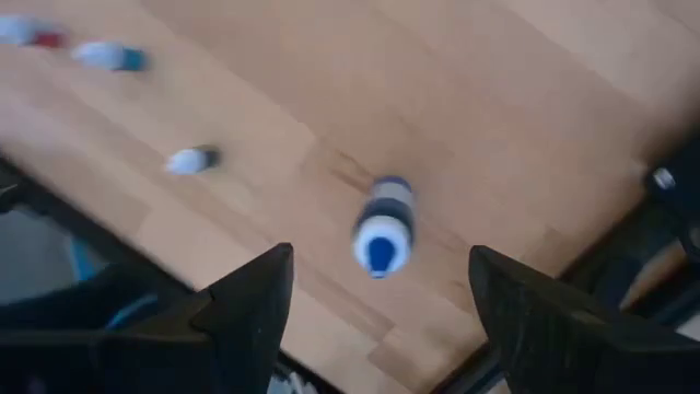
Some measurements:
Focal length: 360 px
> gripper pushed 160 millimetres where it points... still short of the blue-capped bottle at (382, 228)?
no
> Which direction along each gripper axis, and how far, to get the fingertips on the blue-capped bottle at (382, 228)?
right by 6 millimetres, down by 23 millimetres, forward by 67 millimetres
